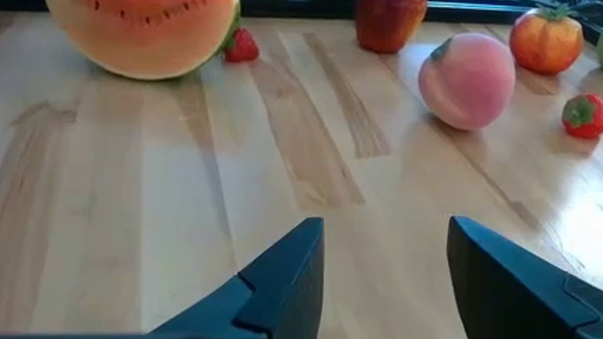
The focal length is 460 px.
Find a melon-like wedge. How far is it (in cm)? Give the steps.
Location: (141, 28)
Edges: (57, 26), (226, 38)
Span in the image = sqrt((226 - 57)^2 + (38 - 26)^2) = 169 px
Real span ≈ 13.2 cm
Depth = focal length * real span / span in the image = 460 * 13.2 / 169 = 35.9 cm
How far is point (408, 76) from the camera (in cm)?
46.3
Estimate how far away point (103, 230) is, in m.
0.246
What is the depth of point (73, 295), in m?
0.212
